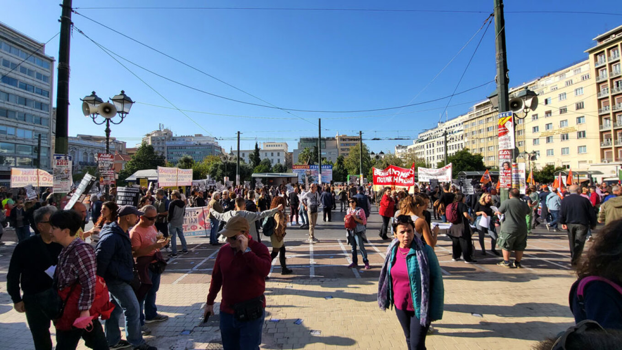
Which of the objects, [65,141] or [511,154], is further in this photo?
[511,154]

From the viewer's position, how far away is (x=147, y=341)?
4.15 metres

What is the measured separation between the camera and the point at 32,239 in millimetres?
3143

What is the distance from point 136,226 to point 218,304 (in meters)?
2.03

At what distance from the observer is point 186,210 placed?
1073cm

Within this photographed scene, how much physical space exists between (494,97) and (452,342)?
22.0 ft

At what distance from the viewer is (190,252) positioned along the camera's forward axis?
9.50m

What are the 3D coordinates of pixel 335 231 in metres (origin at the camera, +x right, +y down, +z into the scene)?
(1.03, 2.43, 12.77)

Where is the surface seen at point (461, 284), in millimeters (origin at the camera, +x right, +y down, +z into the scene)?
(3089, 2245, 6098)

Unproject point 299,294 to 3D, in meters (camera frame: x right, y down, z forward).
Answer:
(-0.22, 2.31, 5.73)

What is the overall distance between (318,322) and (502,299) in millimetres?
3377

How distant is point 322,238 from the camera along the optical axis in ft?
36.7

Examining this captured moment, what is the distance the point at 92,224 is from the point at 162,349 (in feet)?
51.3

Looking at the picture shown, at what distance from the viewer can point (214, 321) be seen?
4.70 metres

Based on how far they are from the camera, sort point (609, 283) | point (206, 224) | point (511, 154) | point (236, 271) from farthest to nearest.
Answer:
1. point (206, 224)
2. point (511, 154)
3. point (236, 271)
4. point (609, 283)

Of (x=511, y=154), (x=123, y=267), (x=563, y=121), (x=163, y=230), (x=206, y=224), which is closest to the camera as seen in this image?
(x=123, y=267)

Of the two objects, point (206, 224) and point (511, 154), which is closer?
point (511, 154)

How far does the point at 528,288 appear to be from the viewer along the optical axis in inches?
229

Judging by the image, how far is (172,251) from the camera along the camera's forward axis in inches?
351

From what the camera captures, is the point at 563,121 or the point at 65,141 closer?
the point at 65,141

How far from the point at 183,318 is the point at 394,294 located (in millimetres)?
3524

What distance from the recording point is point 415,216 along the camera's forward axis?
4855 mm

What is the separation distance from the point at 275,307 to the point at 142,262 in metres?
2.27
